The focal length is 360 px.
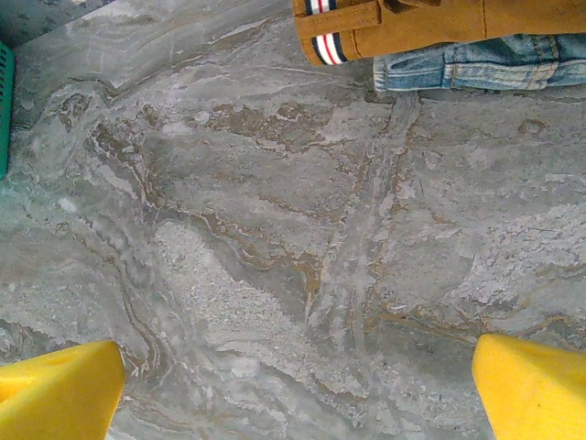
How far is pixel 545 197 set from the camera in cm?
21.7

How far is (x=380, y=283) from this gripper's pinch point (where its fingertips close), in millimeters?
163

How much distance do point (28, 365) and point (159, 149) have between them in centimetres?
30.0

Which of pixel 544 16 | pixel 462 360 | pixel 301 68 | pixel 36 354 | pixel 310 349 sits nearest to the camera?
pixel 544 16

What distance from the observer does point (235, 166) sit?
0.312 meters

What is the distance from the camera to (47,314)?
1.198ft

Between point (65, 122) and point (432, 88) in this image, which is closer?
point (432, 88)

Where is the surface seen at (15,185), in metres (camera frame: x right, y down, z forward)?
(-0.342, -0.043, 0.434)

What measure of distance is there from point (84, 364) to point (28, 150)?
47.0 cm

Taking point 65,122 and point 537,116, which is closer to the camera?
point 537,116

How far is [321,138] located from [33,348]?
0.358m

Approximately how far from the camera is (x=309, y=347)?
0.255 meters

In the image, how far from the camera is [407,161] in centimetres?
25.5

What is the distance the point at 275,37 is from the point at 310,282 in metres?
0.223

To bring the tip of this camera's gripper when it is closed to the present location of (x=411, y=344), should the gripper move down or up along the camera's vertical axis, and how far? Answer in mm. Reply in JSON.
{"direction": "down", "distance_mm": 44}

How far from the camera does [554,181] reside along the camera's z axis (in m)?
0.217

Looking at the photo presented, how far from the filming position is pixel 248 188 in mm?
302

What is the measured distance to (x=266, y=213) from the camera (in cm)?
29.0

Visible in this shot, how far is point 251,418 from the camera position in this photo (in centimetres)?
26.0

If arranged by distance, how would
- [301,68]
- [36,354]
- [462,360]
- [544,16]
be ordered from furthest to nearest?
[36,354], [301,68], [462,360], [544,16]

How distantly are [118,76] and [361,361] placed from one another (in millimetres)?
388

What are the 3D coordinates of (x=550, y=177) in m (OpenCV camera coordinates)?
(0.158, -0.027, 0.218)

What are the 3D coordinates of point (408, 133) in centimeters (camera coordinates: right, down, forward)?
(8.3, -6.3, 25.9)

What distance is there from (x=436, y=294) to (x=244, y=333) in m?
0.143

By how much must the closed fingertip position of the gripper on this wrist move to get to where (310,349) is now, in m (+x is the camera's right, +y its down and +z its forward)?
(0.011, 0.057, 0.161)

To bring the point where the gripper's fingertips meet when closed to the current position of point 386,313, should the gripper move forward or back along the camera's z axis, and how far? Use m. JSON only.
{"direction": "forward", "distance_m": 0.146}

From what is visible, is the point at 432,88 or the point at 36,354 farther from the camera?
the point at 36,354
